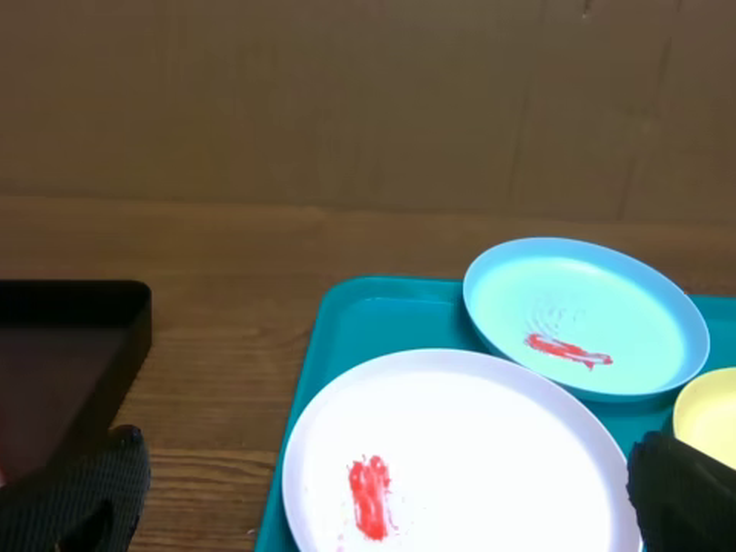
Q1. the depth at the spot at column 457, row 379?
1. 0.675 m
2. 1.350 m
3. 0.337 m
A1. 3

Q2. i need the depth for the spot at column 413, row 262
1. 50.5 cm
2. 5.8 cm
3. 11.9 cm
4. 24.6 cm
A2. 1

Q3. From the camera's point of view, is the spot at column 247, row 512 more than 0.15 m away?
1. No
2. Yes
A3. 2

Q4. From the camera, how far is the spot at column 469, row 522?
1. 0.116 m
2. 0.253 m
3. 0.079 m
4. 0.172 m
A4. 2

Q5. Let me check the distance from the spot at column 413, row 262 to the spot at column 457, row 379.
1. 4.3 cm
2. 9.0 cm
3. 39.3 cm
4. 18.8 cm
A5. 4

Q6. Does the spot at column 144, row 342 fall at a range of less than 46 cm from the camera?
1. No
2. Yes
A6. 2

